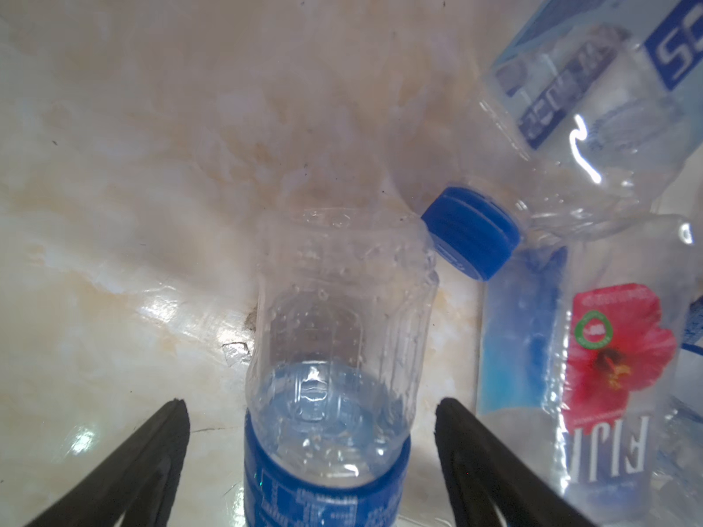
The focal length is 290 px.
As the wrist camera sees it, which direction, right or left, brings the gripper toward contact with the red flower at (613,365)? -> Right.
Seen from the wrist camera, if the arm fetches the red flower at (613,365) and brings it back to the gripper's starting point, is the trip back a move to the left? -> Yes.
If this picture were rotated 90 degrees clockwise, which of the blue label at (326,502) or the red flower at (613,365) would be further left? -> The blue label.
